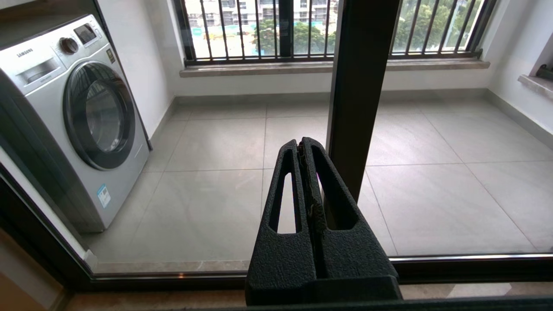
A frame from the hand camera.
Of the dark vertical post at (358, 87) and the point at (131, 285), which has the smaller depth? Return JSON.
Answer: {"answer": "dark vertical post at (358, 87)"}
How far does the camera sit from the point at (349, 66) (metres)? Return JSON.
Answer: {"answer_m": 0.523}
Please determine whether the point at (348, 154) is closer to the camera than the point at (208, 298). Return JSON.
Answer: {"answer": true}
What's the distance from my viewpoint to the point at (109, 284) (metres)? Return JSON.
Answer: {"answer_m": 1.116}
